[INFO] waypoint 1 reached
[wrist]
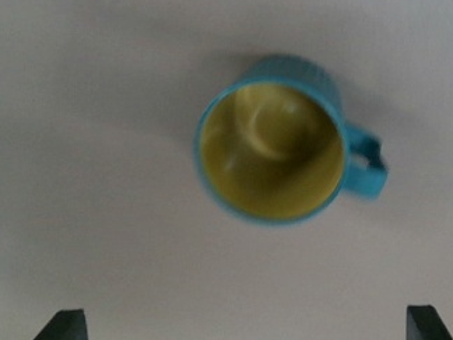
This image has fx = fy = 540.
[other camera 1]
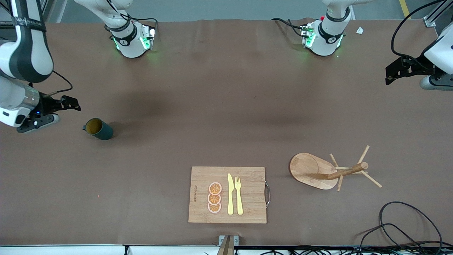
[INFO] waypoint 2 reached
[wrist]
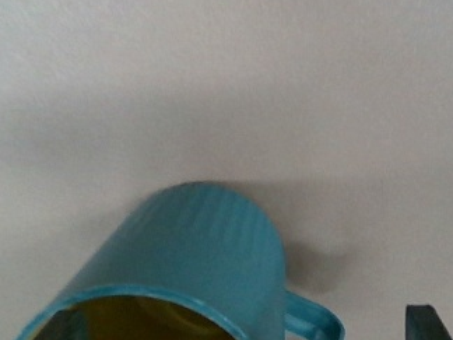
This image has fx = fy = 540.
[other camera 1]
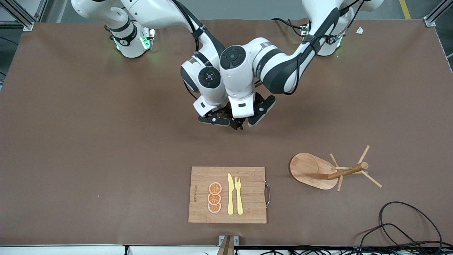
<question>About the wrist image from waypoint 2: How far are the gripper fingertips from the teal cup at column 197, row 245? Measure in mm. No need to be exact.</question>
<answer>29 mm</answer>
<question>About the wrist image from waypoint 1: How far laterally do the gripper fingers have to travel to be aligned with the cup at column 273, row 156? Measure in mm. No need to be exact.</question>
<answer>Right 6 mm</answer>
